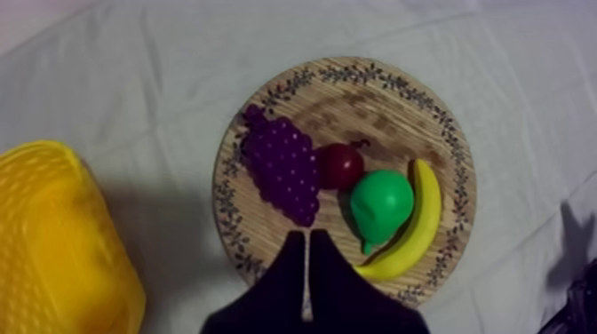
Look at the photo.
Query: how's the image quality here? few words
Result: dim and a bit blurry
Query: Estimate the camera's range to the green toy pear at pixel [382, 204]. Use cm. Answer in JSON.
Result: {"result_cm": 34.2}
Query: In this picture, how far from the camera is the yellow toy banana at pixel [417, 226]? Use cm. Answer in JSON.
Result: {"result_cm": 37.0}
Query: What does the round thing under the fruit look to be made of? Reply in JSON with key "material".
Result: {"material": "wood"}
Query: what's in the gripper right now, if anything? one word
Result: nothing
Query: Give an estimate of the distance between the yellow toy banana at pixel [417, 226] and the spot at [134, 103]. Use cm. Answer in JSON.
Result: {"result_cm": 36.6}
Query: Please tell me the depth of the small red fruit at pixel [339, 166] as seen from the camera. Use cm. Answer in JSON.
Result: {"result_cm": 35.8}
